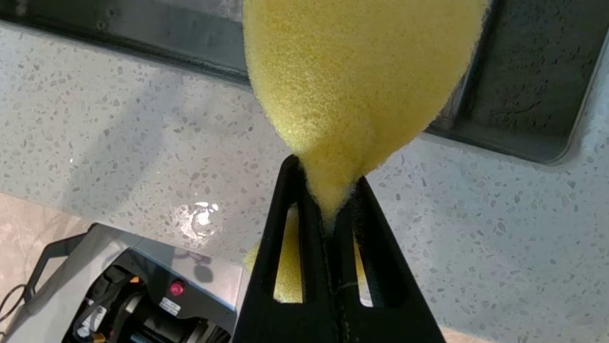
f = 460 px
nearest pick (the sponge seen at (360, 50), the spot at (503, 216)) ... The sponge seen at (360, 50)
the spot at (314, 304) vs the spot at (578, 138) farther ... The spot at (578, 138)
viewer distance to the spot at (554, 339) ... 258 mm
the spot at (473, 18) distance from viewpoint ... 113 mm
